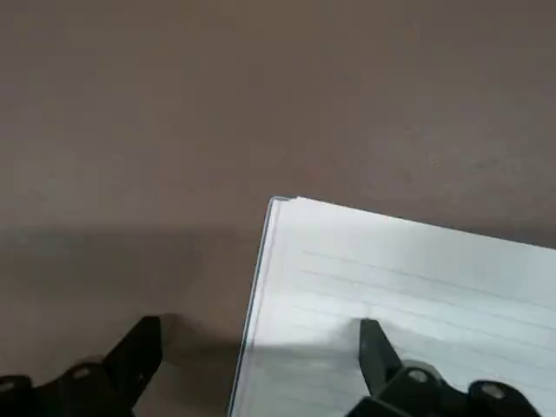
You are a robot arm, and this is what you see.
Operator: Depth reading at the lined page at (409, 278)?
Robot: 0.141 m
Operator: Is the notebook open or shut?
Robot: It looks open, with a lined page showing.
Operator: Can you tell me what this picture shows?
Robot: A robot gripper's two dark fingers reach in from the bottom edge over a plain brownish surface, with a white lined notebook lying at the lower right.
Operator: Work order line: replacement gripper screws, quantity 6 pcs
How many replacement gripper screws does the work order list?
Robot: 6 pcs
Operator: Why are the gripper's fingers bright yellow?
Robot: They aren't yellow; the gripper's fingers are black.
